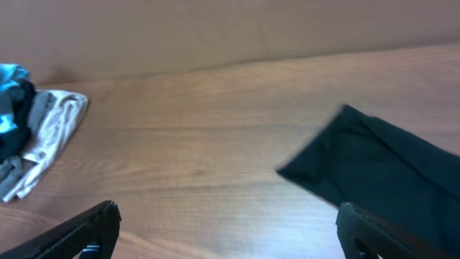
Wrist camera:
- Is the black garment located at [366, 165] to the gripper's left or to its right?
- Right, as far as I can tell.
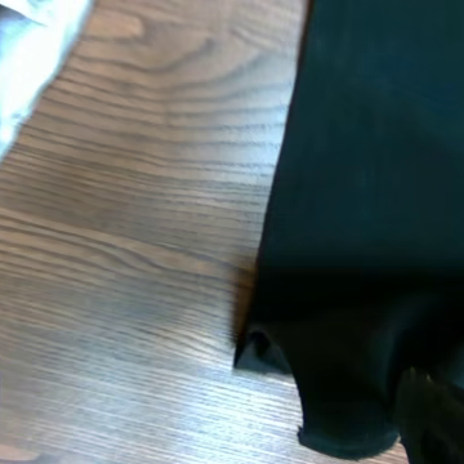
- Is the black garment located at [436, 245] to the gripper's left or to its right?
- Right, as far as I can tell.
